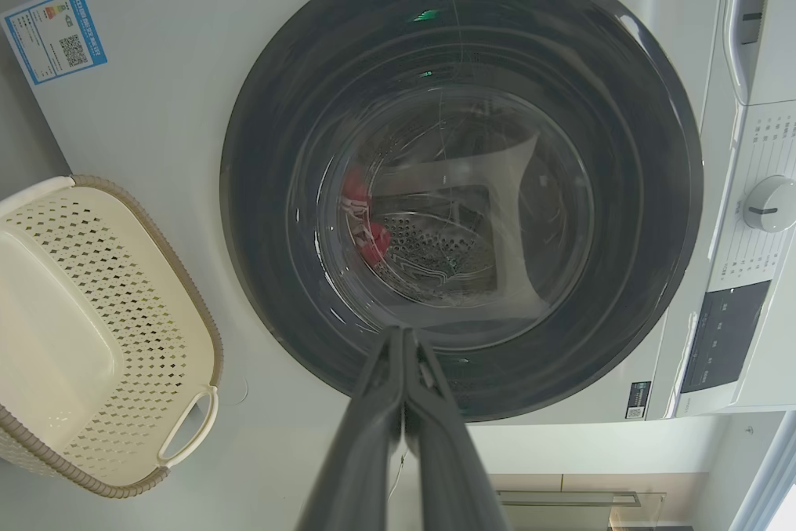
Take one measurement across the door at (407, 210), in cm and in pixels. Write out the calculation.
Actual size: about 41.5 cm
Edge pixels: (222, 210), (701, 210)
Apparent size = 701 - 222 = 479 px
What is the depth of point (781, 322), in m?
0.389
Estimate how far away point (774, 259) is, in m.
0.353
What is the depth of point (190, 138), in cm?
35.9
